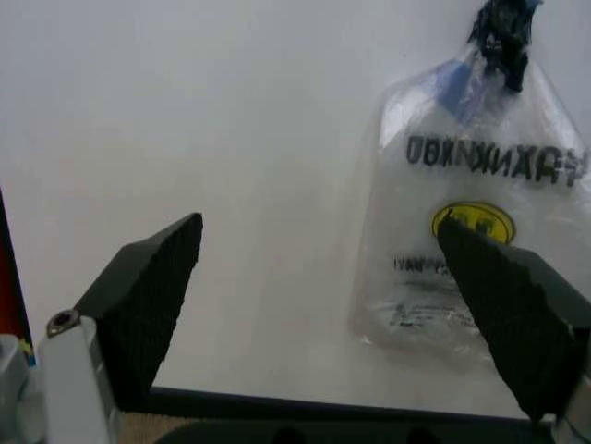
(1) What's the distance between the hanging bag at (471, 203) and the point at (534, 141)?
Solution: 100 millimeters
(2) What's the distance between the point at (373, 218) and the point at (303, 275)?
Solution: 153 millimeters
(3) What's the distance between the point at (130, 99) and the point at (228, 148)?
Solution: 163 millimeters
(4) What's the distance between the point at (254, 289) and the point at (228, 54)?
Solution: 300 millimeters
